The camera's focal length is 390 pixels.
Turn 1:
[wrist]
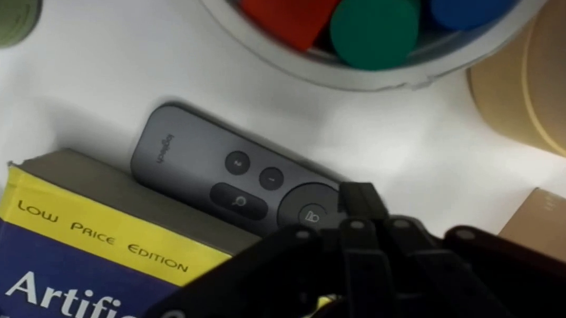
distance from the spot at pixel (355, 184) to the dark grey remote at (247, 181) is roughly 2.6 inches
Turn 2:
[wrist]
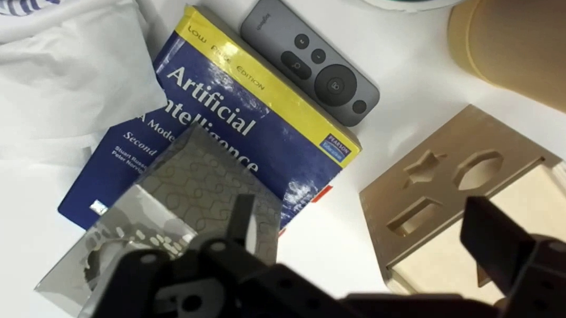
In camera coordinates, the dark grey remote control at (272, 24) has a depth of 13.4 inches.
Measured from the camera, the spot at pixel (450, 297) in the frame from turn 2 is 3.8 inches away.
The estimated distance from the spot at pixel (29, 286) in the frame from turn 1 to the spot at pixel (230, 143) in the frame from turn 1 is 4.4 inches.
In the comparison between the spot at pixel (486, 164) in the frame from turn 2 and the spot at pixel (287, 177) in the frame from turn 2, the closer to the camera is the spot at pixel (486, 164) in the frame from turn 2.
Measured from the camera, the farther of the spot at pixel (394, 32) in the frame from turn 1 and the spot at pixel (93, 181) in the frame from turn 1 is the spot at pixel (93, 181) in the frame from turn 1.
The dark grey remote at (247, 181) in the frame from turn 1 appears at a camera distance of 8.1 inches.
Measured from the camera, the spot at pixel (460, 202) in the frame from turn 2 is 10.6 inches away.
